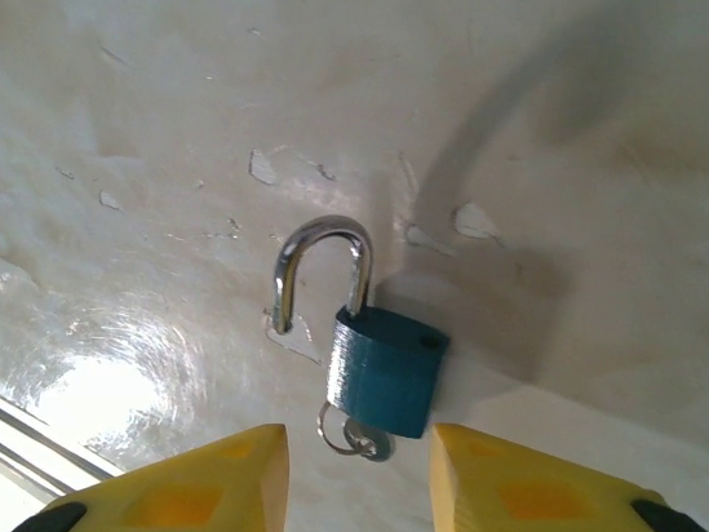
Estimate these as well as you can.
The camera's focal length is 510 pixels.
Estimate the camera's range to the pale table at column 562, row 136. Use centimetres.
8.2 centimetres
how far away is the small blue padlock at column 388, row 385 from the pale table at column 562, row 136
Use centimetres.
6.0 centimetres
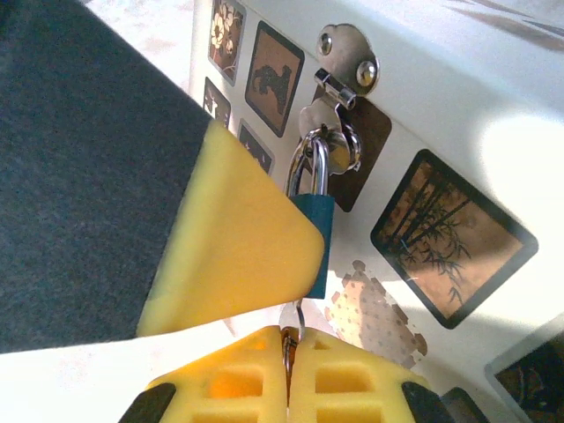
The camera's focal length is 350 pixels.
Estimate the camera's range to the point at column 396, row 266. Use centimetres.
8.1 centimetres
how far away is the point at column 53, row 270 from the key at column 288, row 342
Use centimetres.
5.4 centimetres
